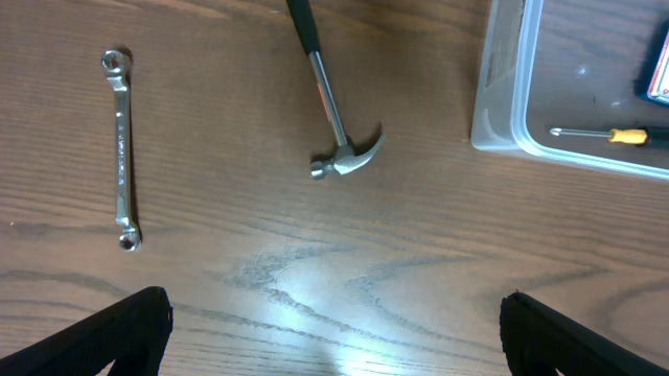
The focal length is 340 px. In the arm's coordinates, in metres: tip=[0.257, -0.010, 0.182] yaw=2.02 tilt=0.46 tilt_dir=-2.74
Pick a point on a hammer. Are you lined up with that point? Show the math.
Hammer: at (345, 162)
Spot straight below the gripper: (330, 227)
Error right in the image: about 0.012 m
Error up in the image: about 0.054 m
Image right, in the arm's axes = (cos(yaw), sin(yaw)) = (cos(2.02), sin(2.02)) = (-0.434, 0.901)
Image up, in the arm's axes = (-sin(yaw), cos(yaw)) = (-0.901, -0.434)
Move = error right * image right + error up * image up = 0.012 * (-0.434, 0.901) + 0.054 * (-0.901, -0.434) = (-0.054, -0.013) m
Target = tip + move = (0.257, -0.010) + (-0.054, -0.013) = (0.203, -0.023) m
Length of the move = sqrt((-0.054)^2 + (-0.013)^2) = 0.056 m
Lined up (within 0.02 m)? 0.056 >= 0.02, so no
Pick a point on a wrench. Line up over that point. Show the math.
Wrench: at (117, 64)
Spot straight below the gripper: (330, 227)
Error right in the image: about -0.180 m
Error up in the image: about 0.137 m
Image right, in the arm's axes = (cos(yaw), sin(yaw)) = (cos(2.02), sin(2.02)) = (-0.434, 0.901)
Image up, in the arm's axes = (-sin(yaw), cos(yaw)) = (-0.901, -0.434)
Move = error right * image right + error up * image up = -0.180 * (-0.434, 0.901) + 0.137 * (-0.901, -0.434) = (-0.045, -0.222) m
Target = tip + move = (0.257, -0.010) + (-0.045, -0.222) = (0.212, -0.232) m
Length of the move = sqrt((-0.045)^2 + (-0.222)^2) = 0.227 m
Lined up before moving (within 0.02 m)? 0.227 >= 0.02, so no
